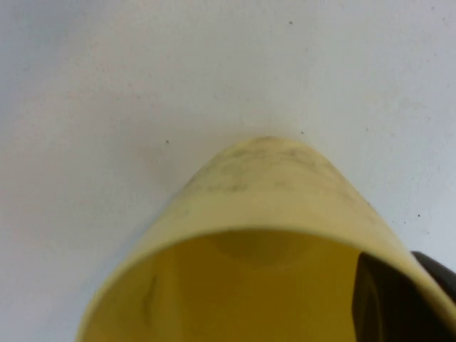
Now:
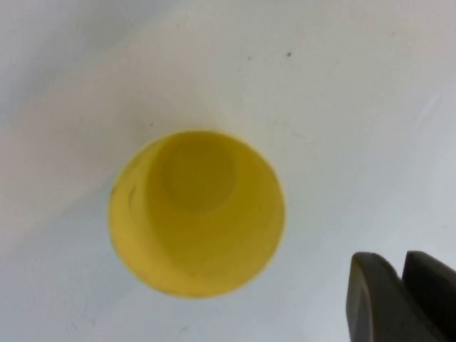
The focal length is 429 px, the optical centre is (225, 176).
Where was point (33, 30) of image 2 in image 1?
out of view
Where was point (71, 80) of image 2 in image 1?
[49, 96]
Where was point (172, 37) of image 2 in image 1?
out of view
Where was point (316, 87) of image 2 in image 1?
[433, 18]
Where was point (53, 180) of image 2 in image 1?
[65, 238]
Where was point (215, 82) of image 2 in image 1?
[263, 48]
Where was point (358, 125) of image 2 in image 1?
out of view
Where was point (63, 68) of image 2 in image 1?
[32, 80]
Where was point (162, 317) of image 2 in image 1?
out of view
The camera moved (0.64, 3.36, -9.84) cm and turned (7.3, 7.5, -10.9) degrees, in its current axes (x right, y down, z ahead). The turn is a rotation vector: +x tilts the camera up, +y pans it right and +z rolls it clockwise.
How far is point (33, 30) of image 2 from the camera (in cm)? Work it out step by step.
Same point in image 1: out of view, so can't triangulate
Depth by eye ≈ 26.0 cm
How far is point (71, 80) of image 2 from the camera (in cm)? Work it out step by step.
Same point in image 1: (49, 96)
Lens distortion: small
With the camera's turn undone = (49, 96) rotated by (-7.3, -7.5, 10.9) degrees = (-1, 110)
Parallax in x = -1 - 71 = -72 px
Pixels from centre = -1 - 225 = -226 px
Depth = (focal length · move right - pixels from centre · move ahead) / parallax = (429 · 0.64 - (-226) · (-9.84)) / (-72) = (274.56 - 2223.84) / (-72) = -1949.28 / (-72) = 27.1 cm
